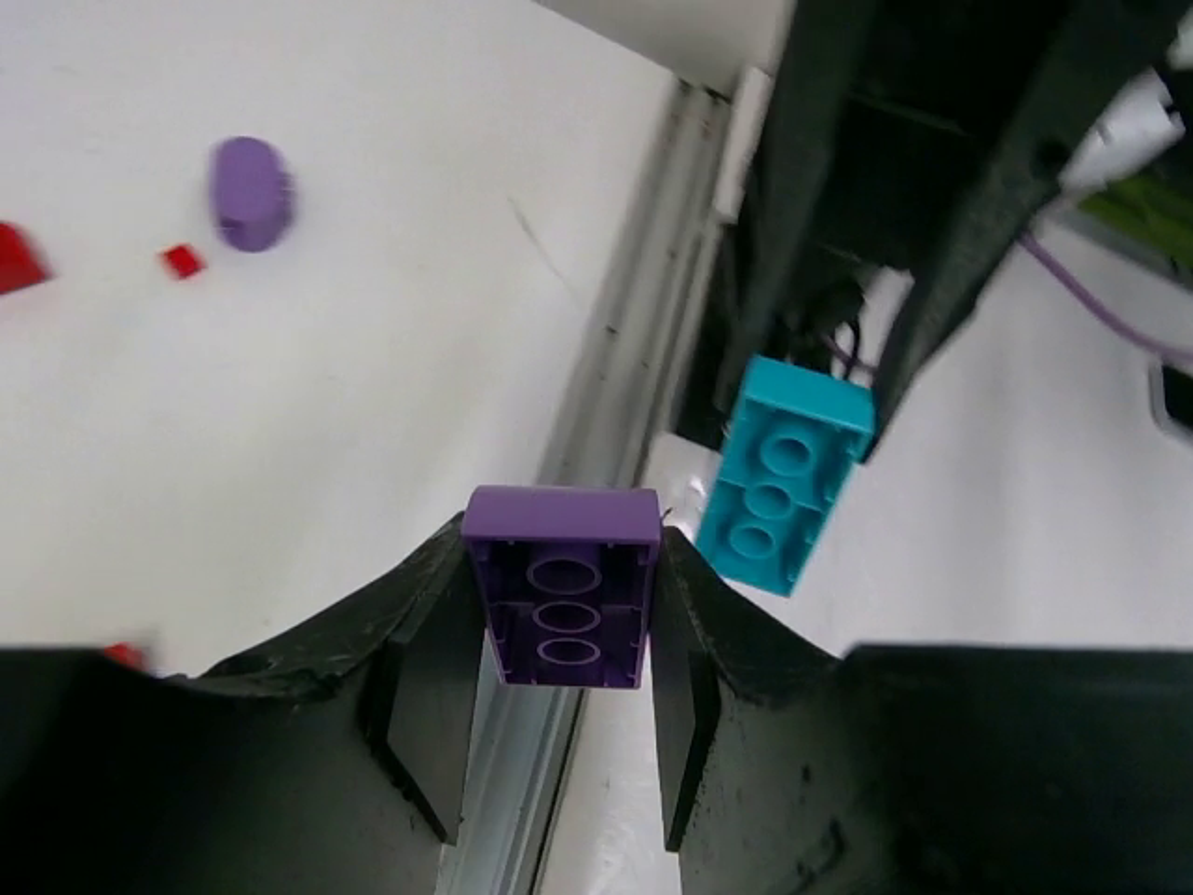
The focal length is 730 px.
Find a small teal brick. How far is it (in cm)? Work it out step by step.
Pixel: (802, 427)
Edges: (723, 458), (836, 496)
Span in the image = sqrt((836 - 723)**2 + (496 - 458)**2) = 119 px
True span ~ 3.1 cm
Distance from the camera = focal length * true span / span in the image = 730 * 3.1 / 119 = 19.0 cm
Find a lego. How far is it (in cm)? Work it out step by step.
Pixel: (250, 181)
Edges: (251, 137), (251, 250)
Span in the image = 250 - 137 = 113 px
True span ~ 7.0 cm
Distance from the camera = focal length * true span / span in the image = 730 * 7.0 / 113 = 45.2 cm
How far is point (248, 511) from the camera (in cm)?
39.5
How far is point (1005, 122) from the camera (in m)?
0.17
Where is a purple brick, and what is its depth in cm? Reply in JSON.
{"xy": [565, 558], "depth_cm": 12.6}
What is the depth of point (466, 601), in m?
0.12
